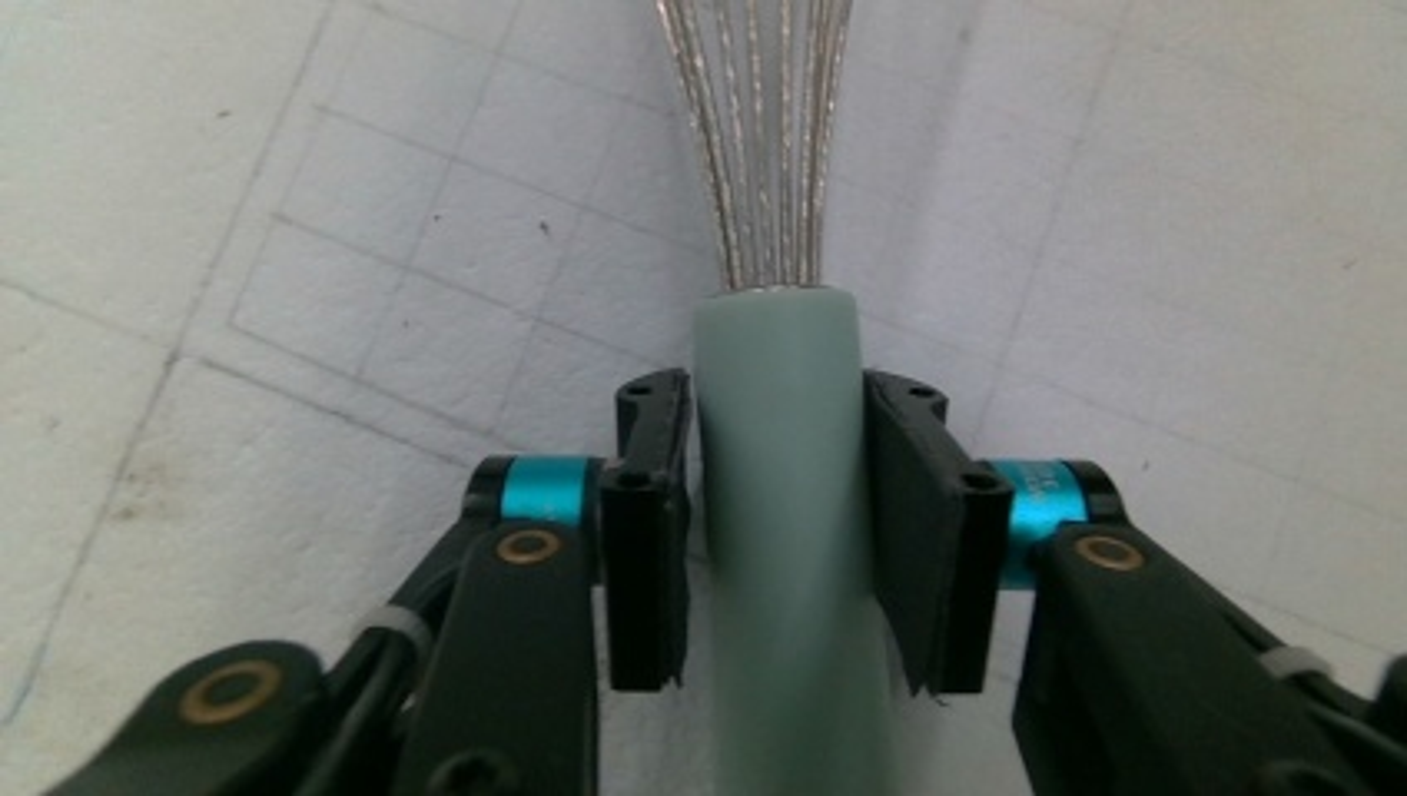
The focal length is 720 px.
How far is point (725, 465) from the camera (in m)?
0.083
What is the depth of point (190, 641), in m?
0.109
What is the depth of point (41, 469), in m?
0.112
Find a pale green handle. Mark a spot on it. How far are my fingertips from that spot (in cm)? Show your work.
Where the fingertips would meet: pixel (769, 438), depth ~ 11.2 cm
Pale green handle: pixel (798, 631), depth ~ 7.9 cm
Forward = object depth - fingertip depth = 7.9 - 11.2 = -3.3 cm
Right of the fingertips ~ 0.0 cm
Down from the fingertips ~ 1.9 cm
Straight-line distance = sqrt(forward**2 + right**2 + down**2) = sqrt((-3.3)**2 + 0.0**2 + 1.9**2) = 3.8 cm
